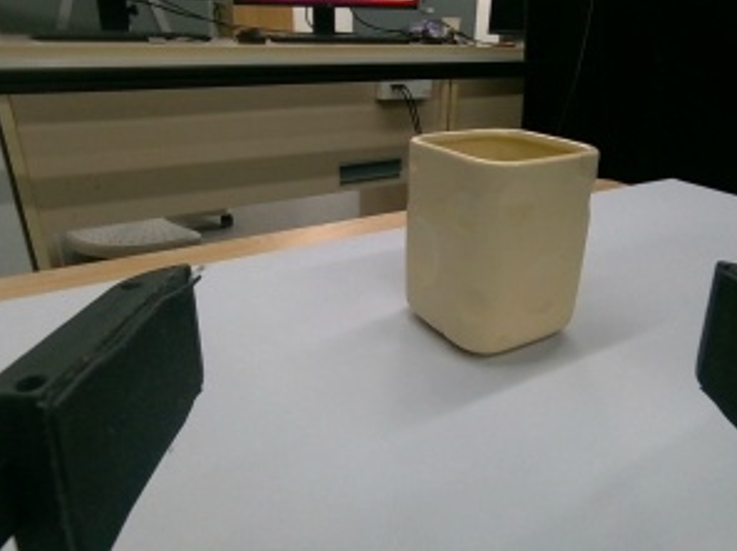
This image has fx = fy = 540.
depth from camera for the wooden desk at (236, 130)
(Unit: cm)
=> 139.8 cm
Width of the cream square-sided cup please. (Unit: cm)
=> 10.0 cm
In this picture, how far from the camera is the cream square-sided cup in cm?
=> 26.3 cm
